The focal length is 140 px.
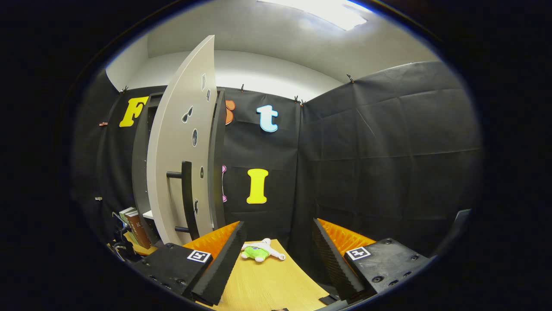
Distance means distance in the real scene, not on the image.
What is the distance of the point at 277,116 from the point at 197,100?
1012mm

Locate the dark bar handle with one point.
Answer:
[186,196]

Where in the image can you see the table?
(267, 280)

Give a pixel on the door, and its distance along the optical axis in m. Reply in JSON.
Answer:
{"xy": [179, 147], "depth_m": 0.198}

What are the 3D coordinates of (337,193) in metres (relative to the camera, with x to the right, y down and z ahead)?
(0.393, 0.255, 0.803)

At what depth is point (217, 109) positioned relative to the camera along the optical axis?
0.481 m

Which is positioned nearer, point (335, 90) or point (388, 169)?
point (388, 169)

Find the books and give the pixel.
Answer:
[134, 222]

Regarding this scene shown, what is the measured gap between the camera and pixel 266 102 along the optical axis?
1.179m

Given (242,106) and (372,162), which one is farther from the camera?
(242,106)

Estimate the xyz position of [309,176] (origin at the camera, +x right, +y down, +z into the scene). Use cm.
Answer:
(26.1, 16.0, 107.5)

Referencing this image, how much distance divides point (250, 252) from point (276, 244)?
0.264 metres

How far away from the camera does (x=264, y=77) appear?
1321 millimetres

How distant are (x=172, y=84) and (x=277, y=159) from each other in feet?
3.466

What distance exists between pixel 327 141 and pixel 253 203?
2.563 ft

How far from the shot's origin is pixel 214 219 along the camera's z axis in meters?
0.435

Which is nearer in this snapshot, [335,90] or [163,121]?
[163,121]

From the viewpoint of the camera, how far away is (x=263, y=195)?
108.2 cm

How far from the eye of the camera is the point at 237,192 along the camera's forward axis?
3.272ft

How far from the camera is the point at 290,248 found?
43.41 inches

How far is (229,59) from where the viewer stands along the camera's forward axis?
1.120 metres
